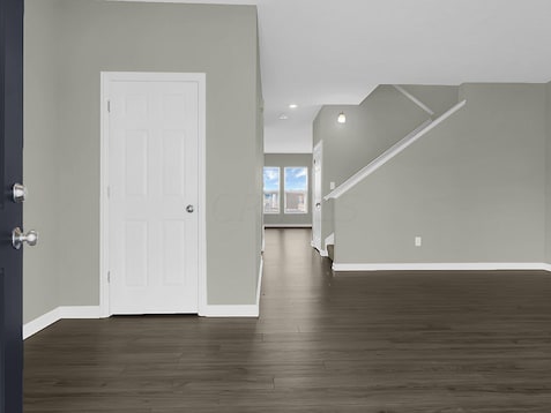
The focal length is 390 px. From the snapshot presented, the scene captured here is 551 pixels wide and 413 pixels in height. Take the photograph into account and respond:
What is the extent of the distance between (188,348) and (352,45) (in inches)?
139

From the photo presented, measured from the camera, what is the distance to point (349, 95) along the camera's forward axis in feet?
20.9

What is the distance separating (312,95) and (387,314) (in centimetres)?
410

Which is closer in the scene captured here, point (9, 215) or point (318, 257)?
point (9, 215)

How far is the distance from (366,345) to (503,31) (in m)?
3.44

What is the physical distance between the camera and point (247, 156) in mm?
3389

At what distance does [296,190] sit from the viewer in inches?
568

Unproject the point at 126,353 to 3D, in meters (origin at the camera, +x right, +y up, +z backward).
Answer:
(-0.98, -0.97, -2.61)

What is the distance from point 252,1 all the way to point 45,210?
2.43 metres

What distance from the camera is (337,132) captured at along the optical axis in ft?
23.5

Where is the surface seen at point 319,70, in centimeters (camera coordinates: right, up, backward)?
(59, 181, -521)

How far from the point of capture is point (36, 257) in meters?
3.05

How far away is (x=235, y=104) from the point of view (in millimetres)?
3386

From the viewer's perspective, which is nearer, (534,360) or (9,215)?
(9,215)

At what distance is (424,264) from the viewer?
18.6ft

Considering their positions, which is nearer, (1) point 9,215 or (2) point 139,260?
(1) point 9,215

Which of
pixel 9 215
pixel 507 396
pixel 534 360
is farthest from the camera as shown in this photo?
pixel 534 360

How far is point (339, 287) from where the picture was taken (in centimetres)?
457

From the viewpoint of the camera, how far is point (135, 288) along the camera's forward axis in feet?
11.2

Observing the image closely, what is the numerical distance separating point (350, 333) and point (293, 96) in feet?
14.9

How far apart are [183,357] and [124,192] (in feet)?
5.13

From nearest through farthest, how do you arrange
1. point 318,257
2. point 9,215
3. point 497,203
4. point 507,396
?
1. point 9,215
2. point 507,396
3. point 497,203
4. point 318,257

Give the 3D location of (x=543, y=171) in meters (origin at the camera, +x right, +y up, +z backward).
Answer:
(3.89, 0.51, -5.60)
